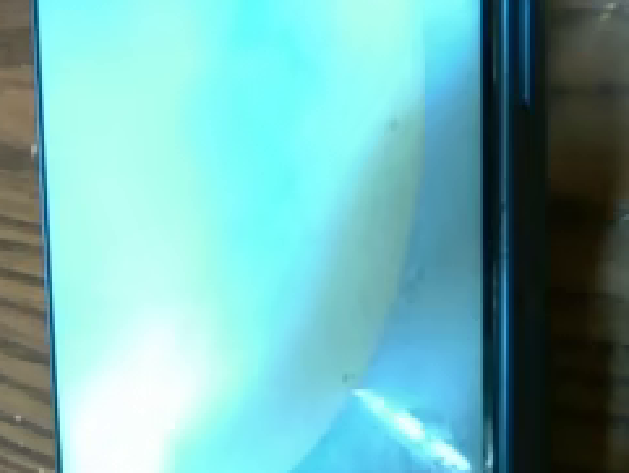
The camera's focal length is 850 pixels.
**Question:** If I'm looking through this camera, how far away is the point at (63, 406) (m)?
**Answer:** Around 0.113 m.

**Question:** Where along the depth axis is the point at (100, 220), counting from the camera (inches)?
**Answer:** 4.3 in.

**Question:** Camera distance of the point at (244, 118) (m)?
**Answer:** 0.100 m from the camera.

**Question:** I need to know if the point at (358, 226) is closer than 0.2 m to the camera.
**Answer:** Yes.

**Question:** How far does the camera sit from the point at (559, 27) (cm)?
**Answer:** The depth is 9.8 cm.

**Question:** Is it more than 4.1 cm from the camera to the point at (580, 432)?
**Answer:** Yes.

